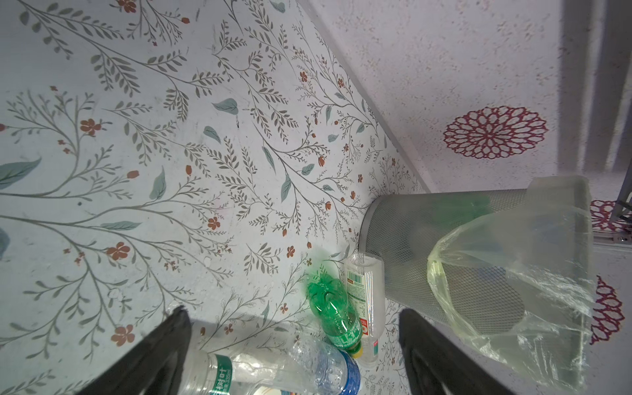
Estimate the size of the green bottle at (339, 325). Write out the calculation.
True size ≈ 15.6 cm
Endpoints: (318, 276), (354, 358)
Apparent size = √((354 - 318)² + (358 - 276)²) = 90 px
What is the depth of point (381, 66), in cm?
44.0
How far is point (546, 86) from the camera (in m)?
0.364
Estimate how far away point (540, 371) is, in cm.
25.9
